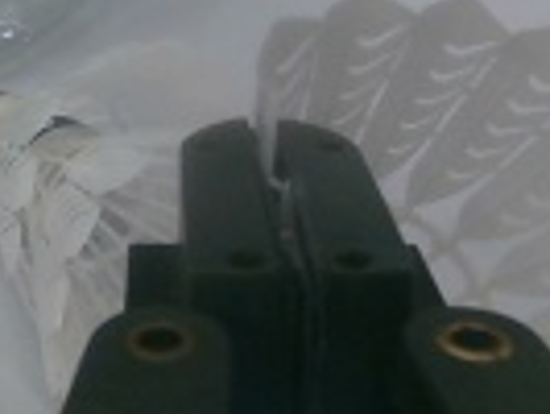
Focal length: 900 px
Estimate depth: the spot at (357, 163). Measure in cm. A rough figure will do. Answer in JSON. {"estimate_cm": 11}
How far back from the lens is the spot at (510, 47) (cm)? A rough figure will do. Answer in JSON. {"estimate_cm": 17}
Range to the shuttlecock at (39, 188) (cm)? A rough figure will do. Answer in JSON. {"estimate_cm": 17}
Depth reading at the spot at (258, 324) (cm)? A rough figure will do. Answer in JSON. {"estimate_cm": 8}
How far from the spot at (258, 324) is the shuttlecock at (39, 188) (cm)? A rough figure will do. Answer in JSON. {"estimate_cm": 10}
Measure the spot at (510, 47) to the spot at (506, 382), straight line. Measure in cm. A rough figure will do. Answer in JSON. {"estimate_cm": 11}
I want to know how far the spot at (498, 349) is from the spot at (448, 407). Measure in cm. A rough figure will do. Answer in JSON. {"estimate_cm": 1}
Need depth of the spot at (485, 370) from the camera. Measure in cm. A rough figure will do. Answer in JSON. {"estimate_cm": 7}
